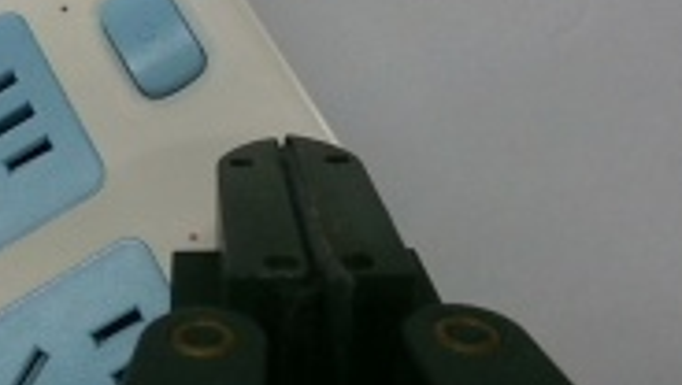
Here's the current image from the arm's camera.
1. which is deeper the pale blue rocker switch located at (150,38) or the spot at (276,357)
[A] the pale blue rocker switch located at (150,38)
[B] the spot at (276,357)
A
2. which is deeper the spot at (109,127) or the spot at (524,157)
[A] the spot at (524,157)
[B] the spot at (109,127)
A
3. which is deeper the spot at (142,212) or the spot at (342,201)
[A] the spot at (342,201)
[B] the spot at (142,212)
B
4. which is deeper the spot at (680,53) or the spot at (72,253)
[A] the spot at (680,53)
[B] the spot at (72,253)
A
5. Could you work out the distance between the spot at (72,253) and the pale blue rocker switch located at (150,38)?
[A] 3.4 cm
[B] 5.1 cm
A
